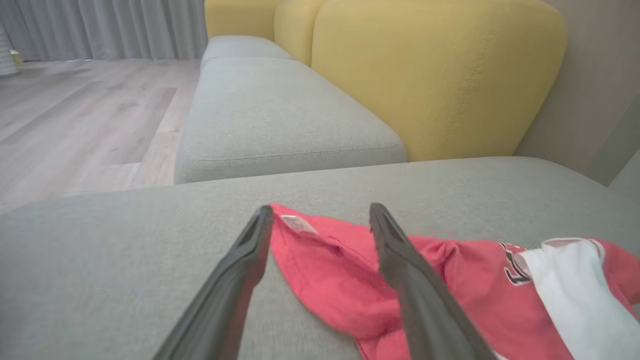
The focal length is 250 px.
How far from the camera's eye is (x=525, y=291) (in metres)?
0.207

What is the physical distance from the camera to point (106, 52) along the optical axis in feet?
9.056

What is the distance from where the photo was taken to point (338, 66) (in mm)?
1073

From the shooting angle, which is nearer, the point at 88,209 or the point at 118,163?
the point at 88,209

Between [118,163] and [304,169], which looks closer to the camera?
[304,169]

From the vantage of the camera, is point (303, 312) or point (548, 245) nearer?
point (303, 312)

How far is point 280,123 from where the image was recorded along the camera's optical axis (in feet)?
1.923

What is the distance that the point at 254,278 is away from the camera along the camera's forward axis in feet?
0.266

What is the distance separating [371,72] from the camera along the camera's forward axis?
2.729 feet

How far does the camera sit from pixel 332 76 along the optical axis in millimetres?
1154

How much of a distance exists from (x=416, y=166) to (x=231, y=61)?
109.4 cm

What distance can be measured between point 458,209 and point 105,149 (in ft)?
4.774

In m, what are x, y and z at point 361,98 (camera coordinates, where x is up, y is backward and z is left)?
(0.345, -0.908, -0.156)

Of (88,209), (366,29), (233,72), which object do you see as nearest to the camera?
(88,209)

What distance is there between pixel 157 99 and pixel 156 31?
1835mm

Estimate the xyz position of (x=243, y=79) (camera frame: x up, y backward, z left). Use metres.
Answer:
(0.397, -0.862, 0.273)

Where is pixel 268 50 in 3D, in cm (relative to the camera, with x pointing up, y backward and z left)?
(94.1, -161.8, 34.7)

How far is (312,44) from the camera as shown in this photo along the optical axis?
1.405 metres

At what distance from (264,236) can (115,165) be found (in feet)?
4.170

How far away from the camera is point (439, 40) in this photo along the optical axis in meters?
0.562

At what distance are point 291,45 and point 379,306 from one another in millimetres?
1963

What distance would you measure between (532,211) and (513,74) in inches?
14.00

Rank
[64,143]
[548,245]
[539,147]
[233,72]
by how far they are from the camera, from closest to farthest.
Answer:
[548,245], [539,147], [233,72], [64,143]
